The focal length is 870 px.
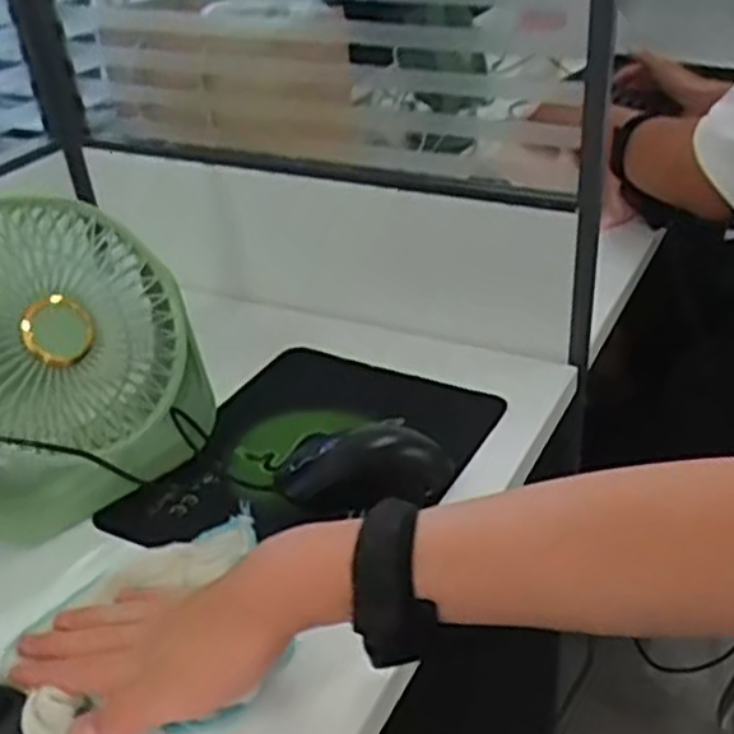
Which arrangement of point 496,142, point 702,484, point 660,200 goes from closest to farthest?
point 702,484, point 496,142, point 660,200

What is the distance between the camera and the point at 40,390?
1.853 ft

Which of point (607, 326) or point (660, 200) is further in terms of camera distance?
point (607, 326)

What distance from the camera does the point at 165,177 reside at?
804 mm

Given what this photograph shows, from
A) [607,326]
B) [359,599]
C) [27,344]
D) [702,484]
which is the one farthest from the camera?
[607,326]

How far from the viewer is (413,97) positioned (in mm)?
716

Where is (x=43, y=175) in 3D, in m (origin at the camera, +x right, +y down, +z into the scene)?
(-0.291, -0.171, 0.837)

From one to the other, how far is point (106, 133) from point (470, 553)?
0.643 metres

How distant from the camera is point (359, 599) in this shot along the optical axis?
37.4 centimetres

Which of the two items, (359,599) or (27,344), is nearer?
(359,599)

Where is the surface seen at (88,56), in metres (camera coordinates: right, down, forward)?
(-0.247, -0.275, 0.835)

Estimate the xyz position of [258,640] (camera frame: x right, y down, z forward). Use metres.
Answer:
(-0.052, 0.129, 0.406)

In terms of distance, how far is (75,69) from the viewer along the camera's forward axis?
845 millimetres

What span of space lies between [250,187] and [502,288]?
0.234m

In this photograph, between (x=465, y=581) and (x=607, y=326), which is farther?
(x=607, y=326)

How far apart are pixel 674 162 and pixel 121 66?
507 mm

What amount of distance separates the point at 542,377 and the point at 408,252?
0.499 feet

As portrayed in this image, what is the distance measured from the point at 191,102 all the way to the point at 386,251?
225 millimetres

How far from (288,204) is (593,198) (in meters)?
0.261

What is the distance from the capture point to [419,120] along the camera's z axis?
2.404ft

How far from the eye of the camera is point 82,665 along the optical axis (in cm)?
45.6

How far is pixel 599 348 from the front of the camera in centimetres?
102.1

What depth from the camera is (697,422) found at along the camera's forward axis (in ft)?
3.342
